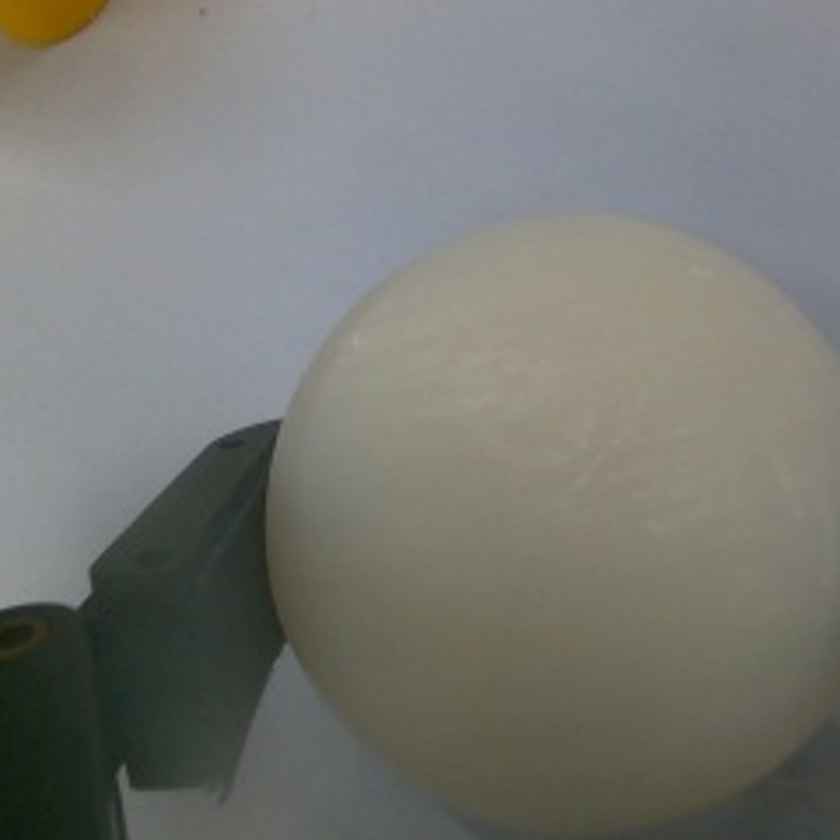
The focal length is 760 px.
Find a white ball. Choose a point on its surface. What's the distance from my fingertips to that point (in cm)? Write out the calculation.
Where the fingertips would meet: pixel (551, 478), depth ≈ 11.2 cm
White ball: pixel (579, 505), depth ≈ 6.8 cm
Forward = object depth - fingertip depth = 6.8 - 11.2 = -4.4 cm
Right of the fingertips ≈ -0.1 cm
Down from the fingertips ≈ -0.1 cm
Straight-line distance = √(forward² + right² + down²) = √((-4.4)² + (-0.1)² + (-0.1)²) = 4.4 cm
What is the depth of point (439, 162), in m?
0.146
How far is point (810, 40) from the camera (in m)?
0.143
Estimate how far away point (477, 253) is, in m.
0.079
